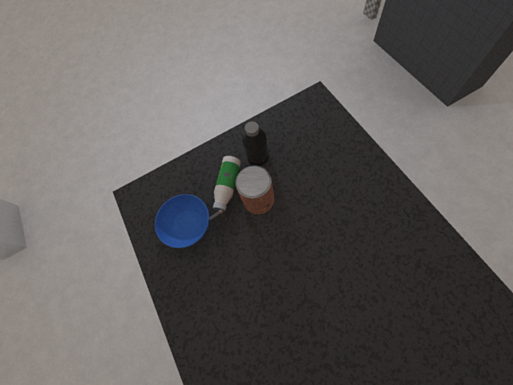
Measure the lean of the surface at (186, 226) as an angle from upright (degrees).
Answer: 90 degrees
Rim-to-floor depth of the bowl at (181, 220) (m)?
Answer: 0.04 meters
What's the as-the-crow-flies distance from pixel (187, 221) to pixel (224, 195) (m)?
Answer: 0.11 meters
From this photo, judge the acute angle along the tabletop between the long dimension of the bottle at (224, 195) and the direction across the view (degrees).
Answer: 78 degrees
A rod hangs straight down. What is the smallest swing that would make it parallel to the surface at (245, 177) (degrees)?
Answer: 90 degrees
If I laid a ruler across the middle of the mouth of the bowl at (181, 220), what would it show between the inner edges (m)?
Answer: 0.12 meters
